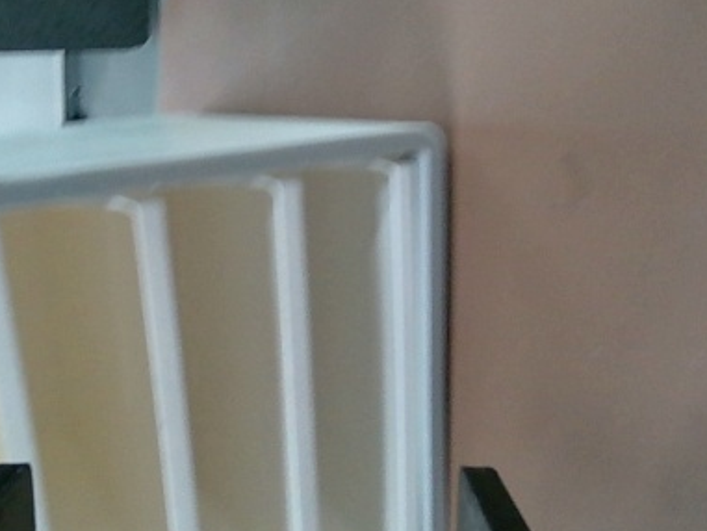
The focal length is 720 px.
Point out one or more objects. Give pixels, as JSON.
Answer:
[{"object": "cabinet", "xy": [242, 515]}]

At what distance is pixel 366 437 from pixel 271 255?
14.0 centimetres

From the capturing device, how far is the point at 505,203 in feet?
1.134

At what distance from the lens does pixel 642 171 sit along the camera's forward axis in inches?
11.11

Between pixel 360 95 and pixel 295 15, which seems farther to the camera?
pixel 295 15

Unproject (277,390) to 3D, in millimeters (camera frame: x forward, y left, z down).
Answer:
(376, 40, 65)

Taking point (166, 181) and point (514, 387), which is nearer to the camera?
point (166, 181)

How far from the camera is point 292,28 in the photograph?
0.484m

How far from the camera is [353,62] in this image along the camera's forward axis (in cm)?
43.1

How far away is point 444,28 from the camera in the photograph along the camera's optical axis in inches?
14.19

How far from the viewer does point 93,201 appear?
28.1 cm

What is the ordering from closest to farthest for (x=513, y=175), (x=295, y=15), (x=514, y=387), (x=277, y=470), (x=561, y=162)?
1. (x=561, y=162)
2. (x=513, y=175)
3. (x=514, y=387)
4. (x=277, y=470)
5. (x=295, y=15)

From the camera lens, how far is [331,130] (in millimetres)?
360

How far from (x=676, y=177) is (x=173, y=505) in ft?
0.832

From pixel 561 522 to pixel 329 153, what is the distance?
20.5 centimetres

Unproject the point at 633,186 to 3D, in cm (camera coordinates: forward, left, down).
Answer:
(28.6, -10.8, -3.1)

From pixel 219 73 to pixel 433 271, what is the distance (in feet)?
1.030

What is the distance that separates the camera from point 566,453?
0.340 m
